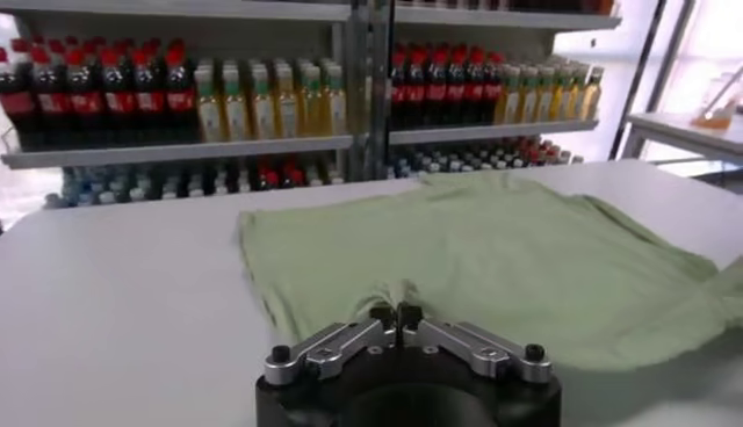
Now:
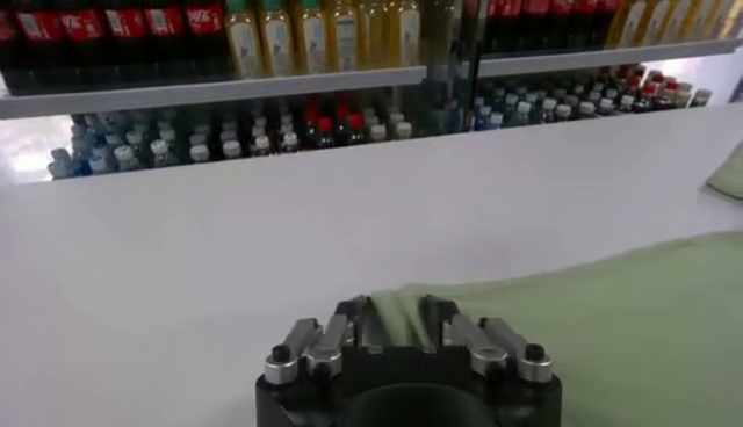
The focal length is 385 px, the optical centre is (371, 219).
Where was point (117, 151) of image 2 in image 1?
[101, 195]
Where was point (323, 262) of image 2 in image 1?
[230, 246]
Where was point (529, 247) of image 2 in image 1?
[347, 240]
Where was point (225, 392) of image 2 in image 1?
[168, 294]
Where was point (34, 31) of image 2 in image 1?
[49, 106]
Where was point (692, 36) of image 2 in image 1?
[560, 117]
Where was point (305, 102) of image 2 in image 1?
[259, 162]
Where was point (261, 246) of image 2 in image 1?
[197, 239]
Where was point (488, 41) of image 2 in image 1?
[398, 118]
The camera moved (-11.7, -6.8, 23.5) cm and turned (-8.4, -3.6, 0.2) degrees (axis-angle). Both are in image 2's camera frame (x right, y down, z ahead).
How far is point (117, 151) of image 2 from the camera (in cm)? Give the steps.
Same point in image 1: (101, 195)
Lens distortion: small
Corrected for the turn = (101, 195) rotated by (8.4, 3.6, -0.2) degrees = (131, 140)
Disparity in x = 131 - 117 = 14 px
Pixels from centre = 131 - 371 = -240 px
Depth = (focal length · move right - pixels from centre · move ahead) / disparity = (385 · (-11.7) - (-240) · 23.5) / 14 = (-4504.5 - (-5640)) / 14 = 1135.5 / 14 = 81.1 cm
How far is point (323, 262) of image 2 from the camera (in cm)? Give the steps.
Same point in image 1: (230, 246)
Lens distortion: small
Corrected for the turn = (230, 246) rotated by (8.4, 3.6, -0.2) degrees = (257, 190)
Disparity in y = 190 - 262 = -72 px
Pixels from centre = 190 - 219 = -29 px
Depth = (focal length · move down - pixels from centre · move ahead) / disparity = (385 · (-6.8) - (-29) · 23.5) / (-72) = (-2618 - (-681.5)) / (-72) = -1936.5 / (-72) = 26.9 cm
